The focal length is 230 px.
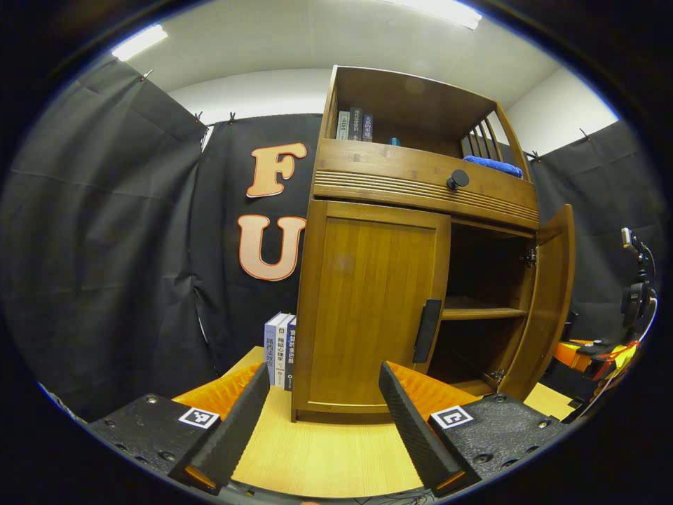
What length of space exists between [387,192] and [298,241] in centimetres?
61.2

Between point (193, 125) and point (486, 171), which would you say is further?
point (193, 125)

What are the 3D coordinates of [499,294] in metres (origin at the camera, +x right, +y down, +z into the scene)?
(0.495, 0.140, 0.537)

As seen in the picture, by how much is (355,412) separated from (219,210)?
1.064m

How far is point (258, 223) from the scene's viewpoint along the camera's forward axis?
3.114ft

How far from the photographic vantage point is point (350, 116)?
0.604m

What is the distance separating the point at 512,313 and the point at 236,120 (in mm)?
1528

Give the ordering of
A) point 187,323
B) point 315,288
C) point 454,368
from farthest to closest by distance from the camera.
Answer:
point 187,323
point 454,368
point 315,288

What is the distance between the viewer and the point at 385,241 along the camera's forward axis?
0.400 m

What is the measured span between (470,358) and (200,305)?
1.159 meters

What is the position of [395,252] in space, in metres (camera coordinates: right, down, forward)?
(0.107, -0.001, 0.400)

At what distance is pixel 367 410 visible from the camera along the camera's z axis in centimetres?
39.8

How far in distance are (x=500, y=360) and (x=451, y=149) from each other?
0.917 m

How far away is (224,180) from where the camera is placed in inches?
37.81

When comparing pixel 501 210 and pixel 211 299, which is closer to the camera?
pixel 501 210

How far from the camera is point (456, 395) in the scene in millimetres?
84

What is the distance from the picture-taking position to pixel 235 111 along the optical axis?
969 millimetres

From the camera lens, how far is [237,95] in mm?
932

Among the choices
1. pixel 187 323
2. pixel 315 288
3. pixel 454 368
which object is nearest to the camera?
pixel 315 288

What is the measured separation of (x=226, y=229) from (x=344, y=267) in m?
0.792

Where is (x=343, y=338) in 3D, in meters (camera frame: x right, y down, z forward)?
(0.014, 0.184, 0.395)

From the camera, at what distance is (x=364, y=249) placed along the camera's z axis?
1.309 feet

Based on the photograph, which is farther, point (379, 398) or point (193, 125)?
point (193, 125)
